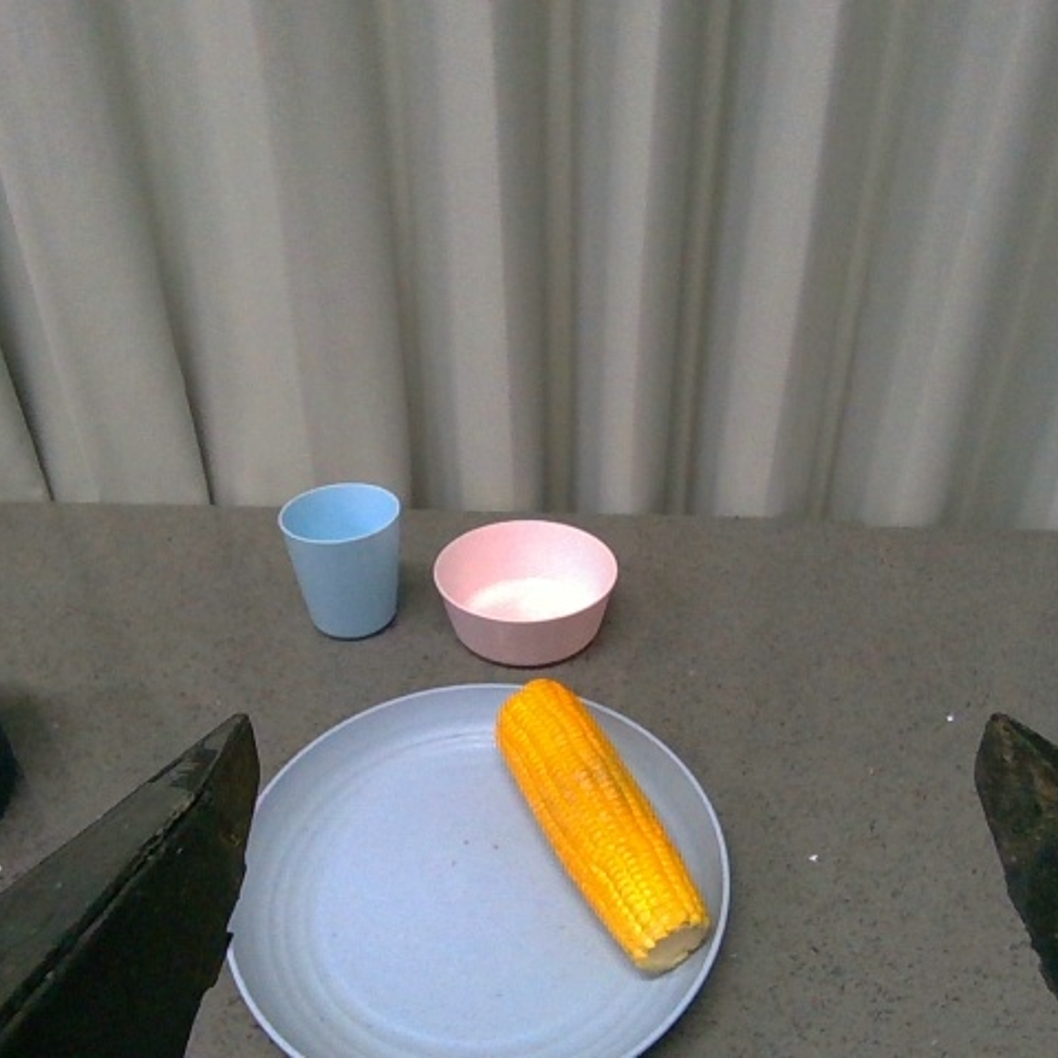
Does the corn at 607,821 fit in 21 mm of space side to side? True or false?
False.
Okay, and how long is the corn at 607,821? Report lengths in millimetres. Roughly is fine. Digits only.
150
Find the distance between the corn at 607,821 and the camera. Report lengths in millimetres. Roughly is fine. Digits only.
385
